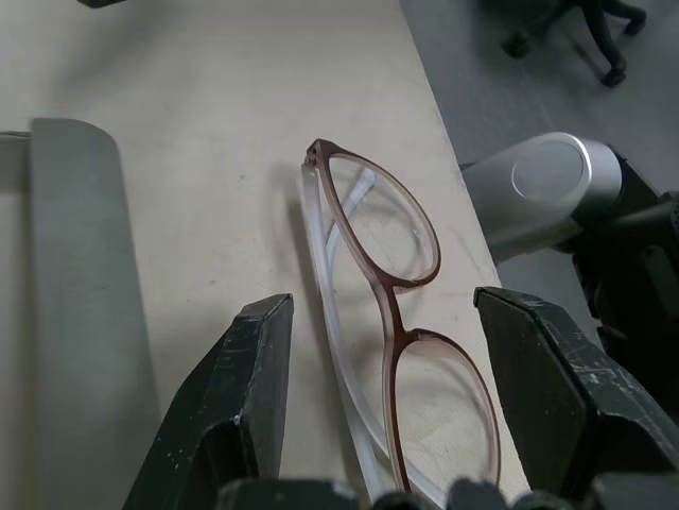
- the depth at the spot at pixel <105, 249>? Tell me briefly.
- The depth of the spot at pixel <105, 249> is 10.4 cm.
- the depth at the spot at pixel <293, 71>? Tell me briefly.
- The depth of the spot at pixel <293, 71> is 17.4 cm.
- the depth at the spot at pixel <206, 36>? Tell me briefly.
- The depth of the spot at pixel <206, 36> is 17.3 cm.
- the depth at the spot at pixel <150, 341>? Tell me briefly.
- The depth of the spot at pixel <150, 341> is 12.1 cm.
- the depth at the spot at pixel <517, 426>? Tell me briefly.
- The depth of the spot at pixel <517, 426> is 8.4 cm.
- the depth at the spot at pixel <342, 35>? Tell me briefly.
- The depth of the spot at pixel <342, 35> is 18.9 cm.
